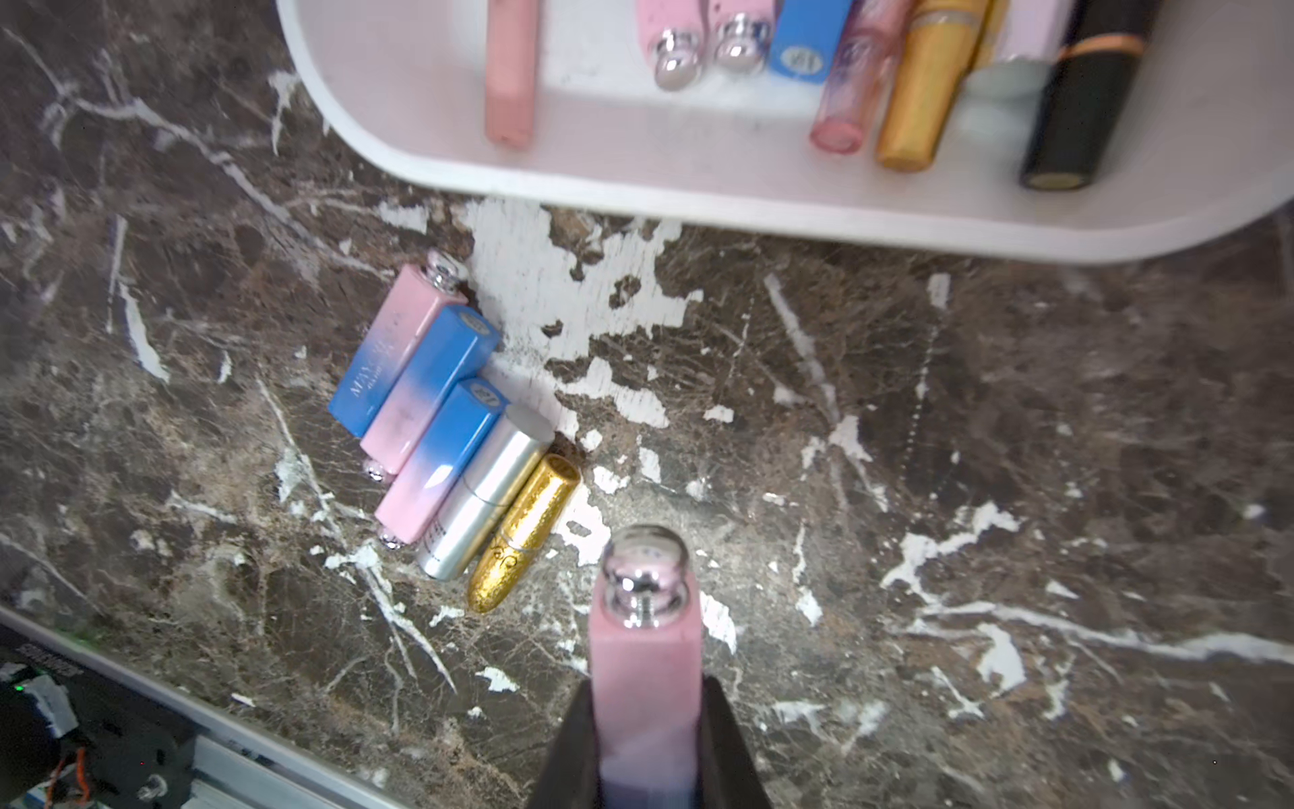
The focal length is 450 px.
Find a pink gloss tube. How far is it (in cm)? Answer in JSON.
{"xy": [873, 29], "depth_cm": 13.6}
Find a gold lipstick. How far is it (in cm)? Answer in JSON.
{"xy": [927, 71], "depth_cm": 13.3}
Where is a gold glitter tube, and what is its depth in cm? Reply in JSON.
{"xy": [528, 524], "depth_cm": 18.2}
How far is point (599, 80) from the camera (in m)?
0.165
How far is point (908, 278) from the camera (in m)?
0.159
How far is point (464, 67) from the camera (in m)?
0.172
